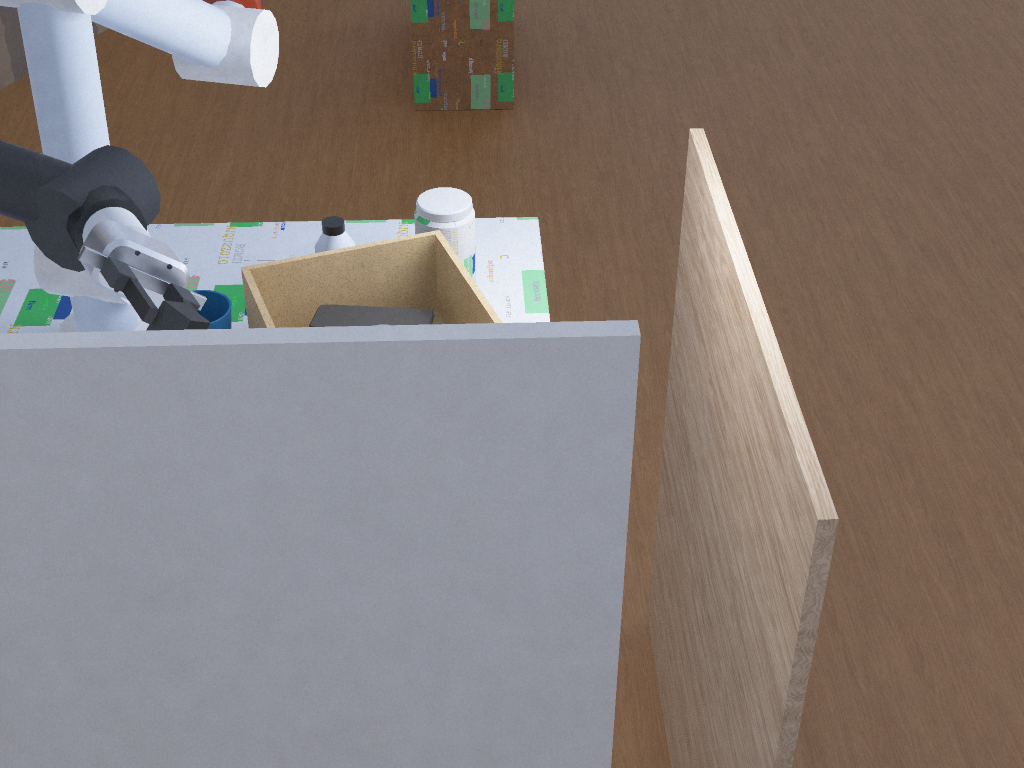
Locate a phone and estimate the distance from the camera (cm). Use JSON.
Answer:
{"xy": [369, 316], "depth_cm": 173.2}

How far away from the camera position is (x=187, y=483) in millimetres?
1060

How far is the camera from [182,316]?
1179 mm

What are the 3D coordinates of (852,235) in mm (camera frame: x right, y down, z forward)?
(924, -403, 3774)

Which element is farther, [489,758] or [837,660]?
[837,660]

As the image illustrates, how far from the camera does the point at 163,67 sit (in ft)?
15.309

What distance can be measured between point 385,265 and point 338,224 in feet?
0.286

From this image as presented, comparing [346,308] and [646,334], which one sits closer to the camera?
[346,308]

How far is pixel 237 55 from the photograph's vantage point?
1.760 m

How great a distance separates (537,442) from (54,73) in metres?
0.823

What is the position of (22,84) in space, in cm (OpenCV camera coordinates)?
(-160.2, -98.0, 455.3)

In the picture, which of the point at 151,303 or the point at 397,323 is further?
the point at 397,323

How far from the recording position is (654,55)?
15.610 feet

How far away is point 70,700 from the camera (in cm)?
119.7

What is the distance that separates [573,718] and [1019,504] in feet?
6.311

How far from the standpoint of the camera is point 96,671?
1.177 meters

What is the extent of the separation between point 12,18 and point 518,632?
394.7cm

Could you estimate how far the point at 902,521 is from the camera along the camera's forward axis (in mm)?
2839
